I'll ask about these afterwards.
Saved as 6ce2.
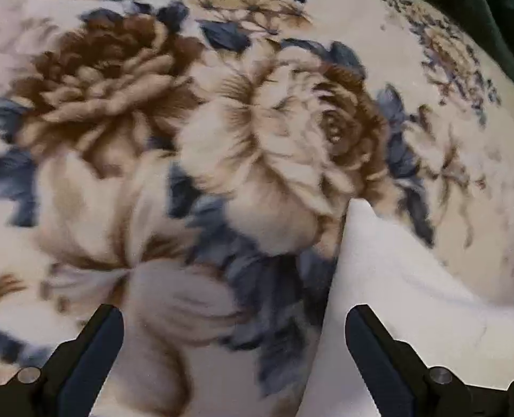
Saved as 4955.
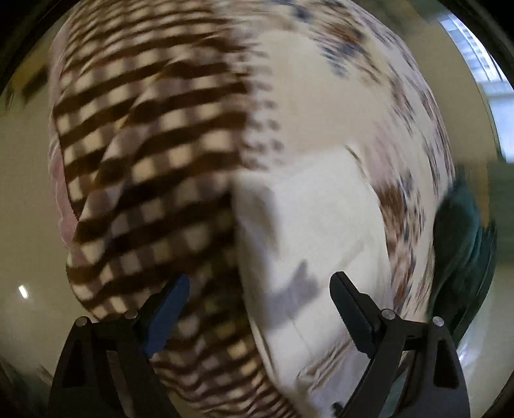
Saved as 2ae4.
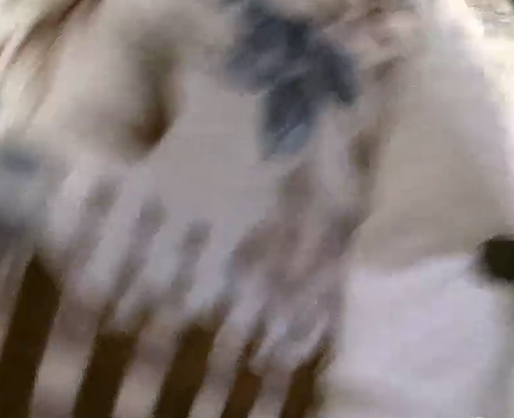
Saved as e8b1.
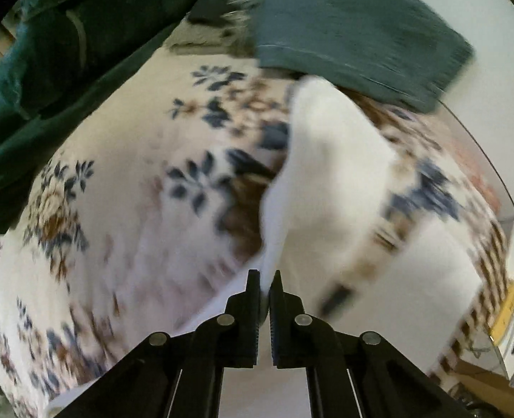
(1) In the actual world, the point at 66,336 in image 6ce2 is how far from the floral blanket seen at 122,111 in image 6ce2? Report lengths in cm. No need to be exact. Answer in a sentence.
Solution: As the crow flies, the point at 66,336 in image 6ce2 to the floral blanket seen at 122,111 in image 6ce2 is 15 centimeters.
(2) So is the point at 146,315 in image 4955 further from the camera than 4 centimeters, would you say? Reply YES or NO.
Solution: YES
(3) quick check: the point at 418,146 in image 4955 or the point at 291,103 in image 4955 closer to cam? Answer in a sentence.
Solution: Looking at the point at 418,146 in image 4955 and the point at 291,103 in image 4955, the camera sits closer to the point at 291,103 in image 4955.
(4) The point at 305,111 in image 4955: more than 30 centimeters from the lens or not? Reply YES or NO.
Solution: NO
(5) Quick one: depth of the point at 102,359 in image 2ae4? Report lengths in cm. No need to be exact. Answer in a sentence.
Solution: Relative to the camera, the point at 102,359 in image 2ae4 sits at a depth of 14 centimeters.
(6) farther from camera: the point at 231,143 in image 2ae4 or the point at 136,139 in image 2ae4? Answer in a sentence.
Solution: Between the point at 231,143 in image 2ae4 and the point at 136,139 in image 2ae4, the greater distance from the camera belongs to the point at 231,143 in image 2ae4.
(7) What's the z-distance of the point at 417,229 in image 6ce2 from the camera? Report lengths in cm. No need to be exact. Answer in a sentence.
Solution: The z-distance from the camera to the point at 417,229 in image 6ce2 is 24 centimeters.
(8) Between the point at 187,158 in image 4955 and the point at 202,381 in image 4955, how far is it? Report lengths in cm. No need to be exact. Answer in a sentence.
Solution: From the point at 202,381 in image 4955 to the point at 187,158 in image 4955 it is 18 centimeters.
